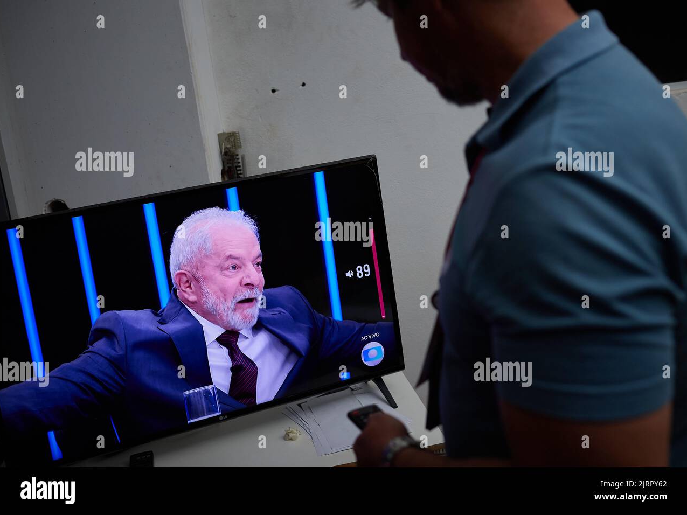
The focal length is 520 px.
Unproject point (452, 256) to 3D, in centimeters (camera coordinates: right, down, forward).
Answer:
(10, 0, 47)

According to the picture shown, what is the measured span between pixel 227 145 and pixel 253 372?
0.78 meters

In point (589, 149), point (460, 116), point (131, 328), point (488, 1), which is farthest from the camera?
point (460, 116)

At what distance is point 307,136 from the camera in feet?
5.56

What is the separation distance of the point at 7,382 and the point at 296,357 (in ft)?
2.01

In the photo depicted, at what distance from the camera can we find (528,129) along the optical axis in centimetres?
43

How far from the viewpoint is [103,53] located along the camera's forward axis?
1546 millimetres

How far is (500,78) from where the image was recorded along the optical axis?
0.49 meters

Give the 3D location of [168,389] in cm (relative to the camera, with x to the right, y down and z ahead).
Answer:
(-39, 29, 117)

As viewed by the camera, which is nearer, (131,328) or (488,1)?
(488,1)

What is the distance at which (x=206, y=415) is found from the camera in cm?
120

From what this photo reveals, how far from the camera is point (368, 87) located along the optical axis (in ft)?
5.42

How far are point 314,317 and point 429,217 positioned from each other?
68cm

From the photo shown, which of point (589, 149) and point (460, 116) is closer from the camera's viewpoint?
point (589, 149)

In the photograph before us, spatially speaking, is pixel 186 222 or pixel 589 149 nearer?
pixel 589 149

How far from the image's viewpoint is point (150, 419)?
118cm

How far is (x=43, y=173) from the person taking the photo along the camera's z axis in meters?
1.68

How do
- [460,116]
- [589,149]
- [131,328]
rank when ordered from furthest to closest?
[460,116], [131,328], [589,149]

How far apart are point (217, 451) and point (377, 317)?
1.61 feet

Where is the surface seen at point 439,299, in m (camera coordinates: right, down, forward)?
(0.09, 0.04, 0.51)

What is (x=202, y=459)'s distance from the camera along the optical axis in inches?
47.1

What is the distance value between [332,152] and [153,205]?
2.40ft

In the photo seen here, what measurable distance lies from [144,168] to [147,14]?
44cm
